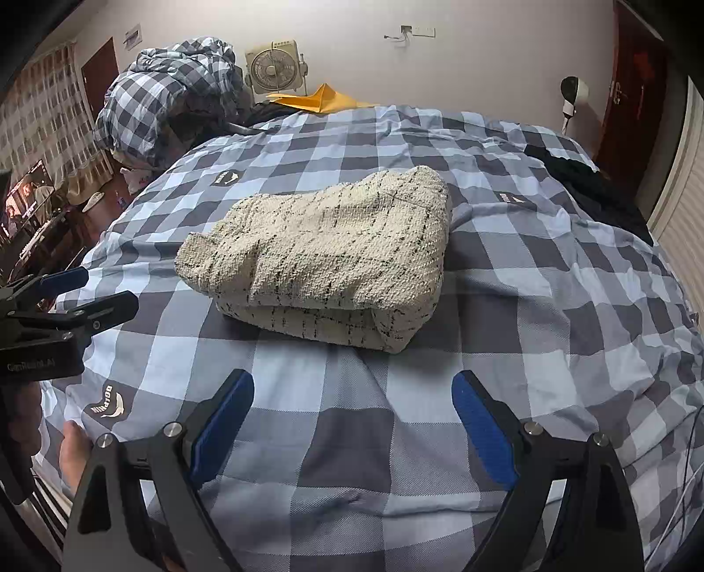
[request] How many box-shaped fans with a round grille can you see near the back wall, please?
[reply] There is one fan of that kind.
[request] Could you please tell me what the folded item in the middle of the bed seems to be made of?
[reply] Textured woven fabric
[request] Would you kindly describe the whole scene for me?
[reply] This is a bedroom seen from a gripper camera, with a bed covered in blue, grey and black checked fabric. A folded cream cloth item with dark flecks lies in the middle, and a bundle of checked bedding is piled up on the left. A fan stands near the pale back wall, and there is a curtain on the left and a dark reddish door on the right.
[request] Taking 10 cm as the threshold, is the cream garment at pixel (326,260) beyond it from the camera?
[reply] Yes.
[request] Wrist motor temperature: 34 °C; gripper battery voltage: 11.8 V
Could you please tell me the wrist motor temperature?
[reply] The wrist motor temperature is 34 °C.
